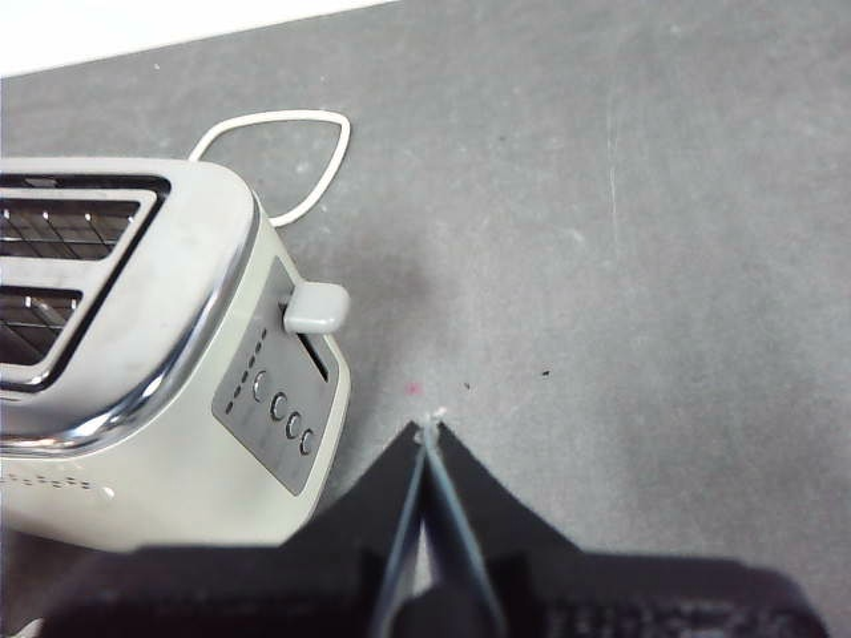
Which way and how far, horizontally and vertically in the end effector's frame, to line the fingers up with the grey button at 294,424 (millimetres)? Left: 71 mm; down: 89 mm
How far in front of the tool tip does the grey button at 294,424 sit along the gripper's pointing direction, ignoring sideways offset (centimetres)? Approx. 14.9 cm
